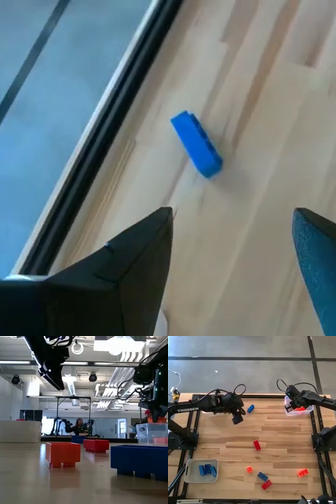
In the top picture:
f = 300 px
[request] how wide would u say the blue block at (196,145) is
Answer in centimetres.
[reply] about 2.6 cm
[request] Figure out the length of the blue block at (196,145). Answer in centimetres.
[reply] about 7.1 cm
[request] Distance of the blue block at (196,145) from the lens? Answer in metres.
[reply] about 0.293 m
